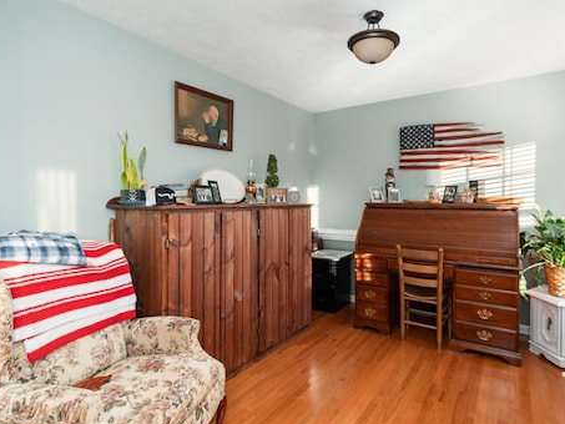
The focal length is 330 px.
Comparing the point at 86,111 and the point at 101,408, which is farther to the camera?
the point at 86,111

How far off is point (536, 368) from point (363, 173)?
8.24 feet

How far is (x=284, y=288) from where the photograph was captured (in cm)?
301

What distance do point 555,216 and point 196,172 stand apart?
334 centimetres

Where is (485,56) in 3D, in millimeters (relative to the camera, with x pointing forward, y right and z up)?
(2532, 1680, 1279)

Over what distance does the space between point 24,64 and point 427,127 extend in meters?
3.41

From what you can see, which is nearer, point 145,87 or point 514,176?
point 145,87

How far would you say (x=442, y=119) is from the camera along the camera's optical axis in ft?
11.2

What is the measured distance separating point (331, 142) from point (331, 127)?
0.19m

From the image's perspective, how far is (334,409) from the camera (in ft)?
6.80

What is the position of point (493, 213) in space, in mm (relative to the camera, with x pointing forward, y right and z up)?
(2720, 1857, -15)

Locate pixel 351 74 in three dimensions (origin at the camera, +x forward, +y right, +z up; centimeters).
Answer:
(299, 66, 130)

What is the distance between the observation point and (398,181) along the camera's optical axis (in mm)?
3723

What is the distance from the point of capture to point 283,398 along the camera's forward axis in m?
2.21

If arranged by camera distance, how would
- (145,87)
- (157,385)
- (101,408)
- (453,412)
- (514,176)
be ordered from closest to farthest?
(101,408) → (157,385) → (453,412) → (145,87) → (514,176)

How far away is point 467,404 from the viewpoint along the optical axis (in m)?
2.04

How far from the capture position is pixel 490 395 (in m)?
2.11

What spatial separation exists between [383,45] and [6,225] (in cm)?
240

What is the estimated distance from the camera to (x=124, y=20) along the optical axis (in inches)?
87.8

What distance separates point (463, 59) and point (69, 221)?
10.4 feet

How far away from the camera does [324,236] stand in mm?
4337

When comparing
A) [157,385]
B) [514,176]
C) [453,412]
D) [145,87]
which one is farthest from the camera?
[514,176]

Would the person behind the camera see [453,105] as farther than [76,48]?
Yes
